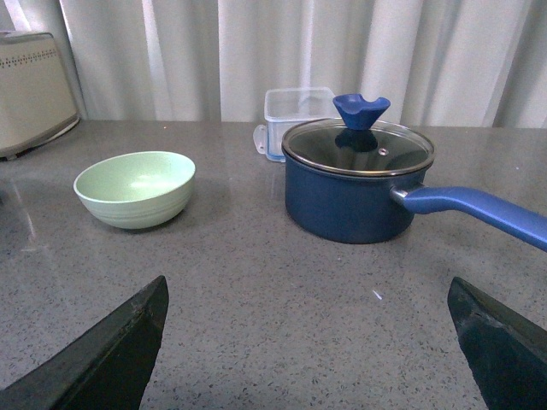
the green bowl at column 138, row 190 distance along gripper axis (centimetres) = 32.7
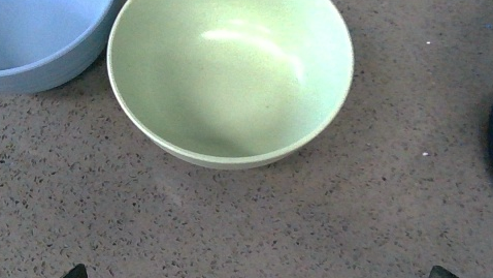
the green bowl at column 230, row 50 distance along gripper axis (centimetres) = 21.5
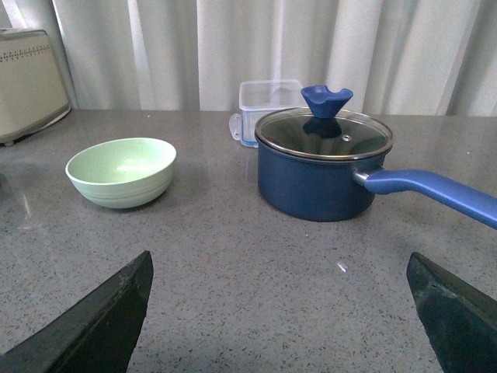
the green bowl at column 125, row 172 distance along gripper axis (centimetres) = 32.8
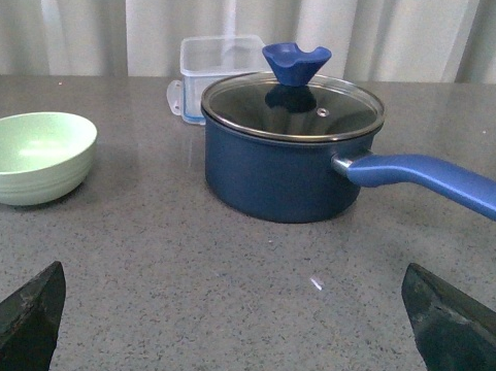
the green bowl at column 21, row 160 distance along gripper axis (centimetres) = 32.3
